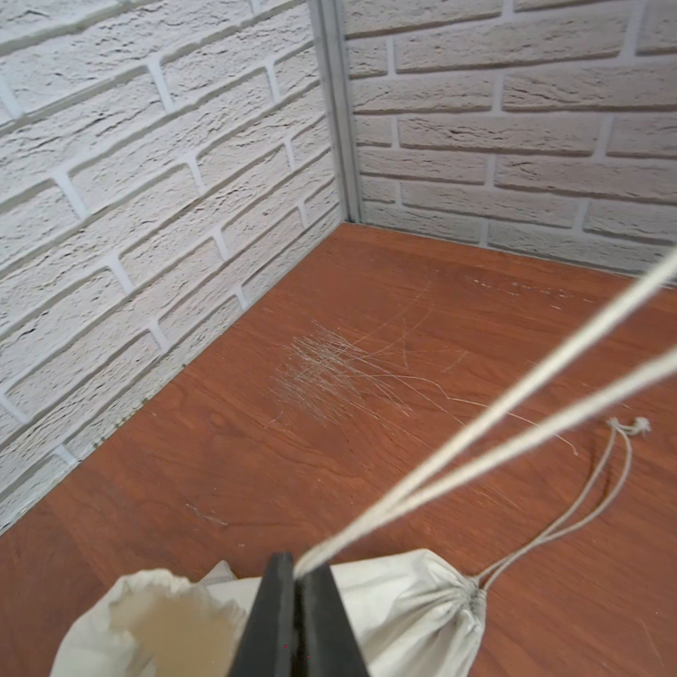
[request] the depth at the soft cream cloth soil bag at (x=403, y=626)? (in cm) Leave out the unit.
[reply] 25
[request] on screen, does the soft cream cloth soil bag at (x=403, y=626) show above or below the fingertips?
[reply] below
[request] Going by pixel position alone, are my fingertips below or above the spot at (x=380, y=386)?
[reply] below
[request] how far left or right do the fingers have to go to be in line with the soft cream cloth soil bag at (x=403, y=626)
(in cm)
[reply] 7 to the right
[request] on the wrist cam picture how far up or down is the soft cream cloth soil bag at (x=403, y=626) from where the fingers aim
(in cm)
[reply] 17 down
